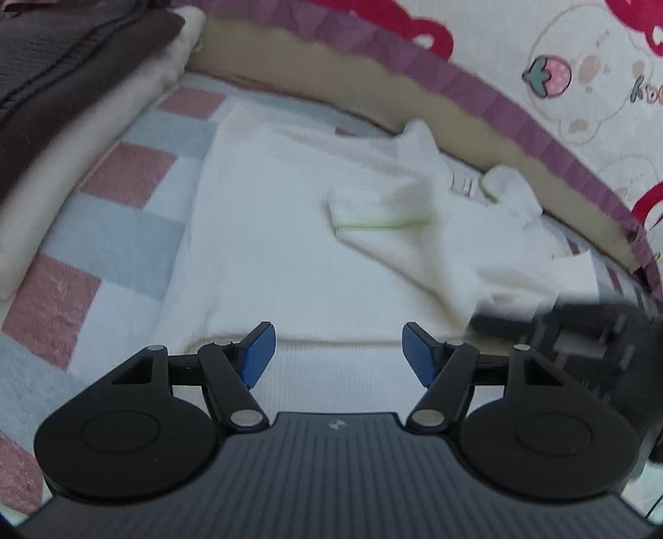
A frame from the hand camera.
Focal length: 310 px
The 3D distance between the collar at (510, 187) and the purple-edged quilt at (539, 125) comes to 10.7 cm.
The 3D distance between the checked blanket at (124, 232) and point (352, 37) comes to 31.0 cm.
The 3D distance between point (562, 233) and the shirt at (290, 249) comes to 49.2 cm.
The 3D distance between point (524, 159) and point (521, 263) comes to 19.7 cm.
The 3D distance between point (510, 366) and point (109, 311) comes to 20.7 cm.
From where the picture was taken, the purple-edged quilt at (539, 125) is about 33.6 cm away.
The estimated depth of point (562, 233) from the camera is 43.8 cm.
